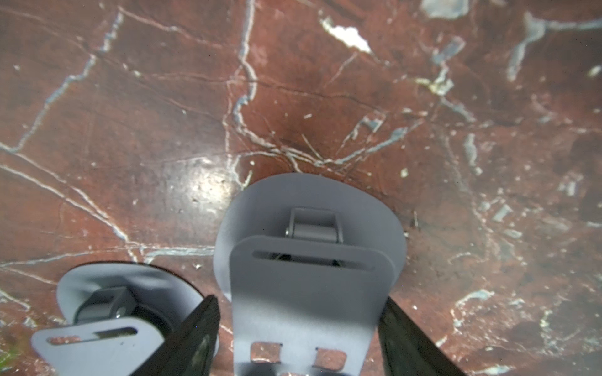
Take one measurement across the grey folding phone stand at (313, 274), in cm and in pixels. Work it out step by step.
Real size ≈ 7.7 cm
Endpoints: (215, 274), (398, 274)
Apparent size = 398 − 215 = 183 px
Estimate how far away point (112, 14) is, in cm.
6.3
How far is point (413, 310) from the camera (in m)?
0.107
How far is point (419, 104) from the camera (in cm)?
7.0
